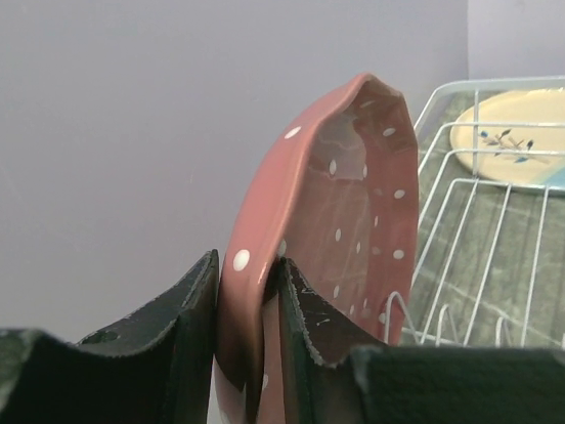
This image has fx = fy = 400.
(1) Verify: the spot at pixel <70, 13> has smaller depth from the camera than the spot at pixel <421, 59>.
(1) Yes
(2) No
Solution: (1)
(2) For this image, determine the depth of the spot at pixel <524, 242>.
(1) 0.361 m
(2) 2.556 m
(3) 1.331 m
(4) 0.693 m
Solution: (1)
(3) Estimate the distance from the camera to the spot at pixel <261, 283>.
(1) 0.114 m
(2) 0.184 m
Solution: (1)
